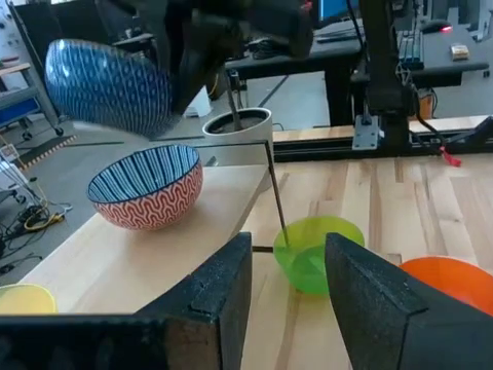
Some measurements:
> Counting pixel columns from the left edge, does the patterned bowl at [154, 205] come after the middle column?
no
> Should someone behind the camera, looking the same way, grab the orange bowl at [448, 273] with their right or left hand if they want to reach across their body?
left
